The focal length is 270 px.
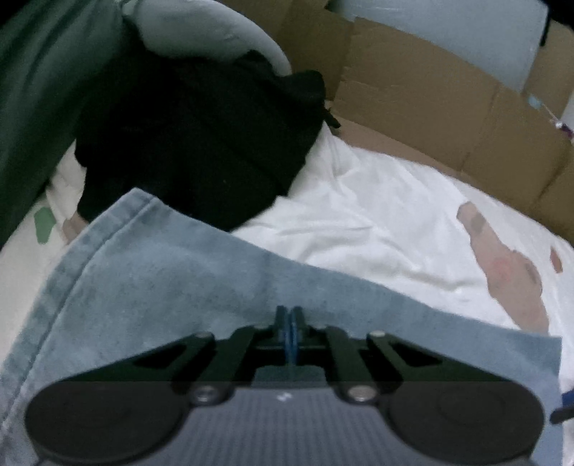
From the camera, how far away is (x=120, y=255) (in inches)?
4.79

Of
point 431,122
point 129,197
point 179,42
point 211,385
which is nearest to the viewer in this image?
point 211,385

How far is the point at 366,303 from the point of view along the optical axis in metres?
0.156

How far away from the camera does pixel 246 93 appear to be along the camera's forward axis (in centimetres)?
21.8

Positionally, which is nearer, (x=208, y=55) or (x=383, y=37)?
(x=208, y=55)

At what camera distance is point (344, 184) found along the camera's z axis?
0.298 metres

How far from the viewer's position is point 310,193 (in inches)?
10.45

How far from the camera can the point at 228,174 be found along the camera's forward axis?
0.716 ft

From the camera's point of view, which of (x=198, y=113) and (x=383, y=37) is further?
(x=383, y=37)

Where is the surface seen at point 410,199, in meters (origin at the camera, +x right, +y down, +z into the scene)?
(0.158, -0.066, 0.309)

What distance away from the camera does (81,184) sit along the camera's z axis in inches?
8.26

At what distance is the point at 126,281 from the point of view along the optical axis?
0.121 meters

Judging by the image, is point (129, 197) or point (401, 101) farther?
point (401, 101)

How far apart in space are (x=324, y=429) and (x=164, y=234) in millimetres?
139

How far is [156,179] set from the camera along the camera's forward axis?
0.205 m

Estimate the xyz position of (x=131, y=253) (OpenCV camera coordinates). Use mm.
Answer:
(-87, 2, 128)

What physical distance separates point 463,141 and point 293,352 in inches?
20.33

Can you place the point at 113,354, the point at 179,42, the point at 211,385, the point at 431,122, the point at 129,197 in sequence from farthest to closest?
the point at 431,122
the point at 179,42
the point at 129,197
the point at 113,354
the point at 211,385

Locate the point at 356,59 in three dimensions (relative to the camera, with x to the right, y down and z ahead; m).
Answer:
(0.128, -0.356, 0.382)

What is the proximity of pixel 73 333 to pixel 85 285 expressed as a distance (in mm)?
26

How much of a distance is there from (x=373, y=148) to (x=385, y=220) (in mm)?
211

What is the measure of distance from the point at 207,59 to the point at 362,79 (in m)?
0.317

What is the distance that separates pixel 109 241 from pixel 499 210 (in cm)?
54.2
